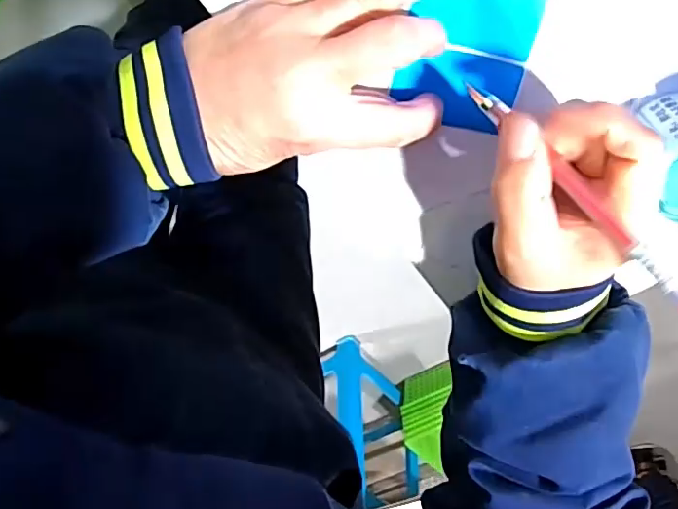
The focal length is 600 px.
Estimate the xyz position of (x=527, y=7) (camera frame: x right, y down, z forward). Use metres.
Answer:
(0.082, -0.115, 0.249)

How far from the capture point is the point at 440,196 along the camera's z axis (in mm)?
313

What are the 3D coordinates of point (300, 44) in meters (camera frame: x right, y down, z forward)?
(-0.017, -0.081, 0.222)

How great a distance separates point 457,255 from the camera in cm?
33.5

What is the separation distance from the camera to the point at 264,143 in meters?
0.23

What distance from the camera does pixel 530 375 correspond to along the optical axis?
0.27 m

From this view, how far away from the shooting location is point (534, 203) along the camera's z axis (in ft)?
0.74

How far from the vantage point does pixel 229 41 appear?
231 mm

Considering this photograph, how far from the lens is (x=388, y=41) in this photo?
8.52 inches

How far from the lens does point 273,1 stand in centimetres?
23.4

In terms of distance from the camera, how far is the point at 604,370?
0.27 m

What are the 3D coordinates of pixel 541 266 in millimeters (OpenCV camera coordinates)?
(86, 4, 244)
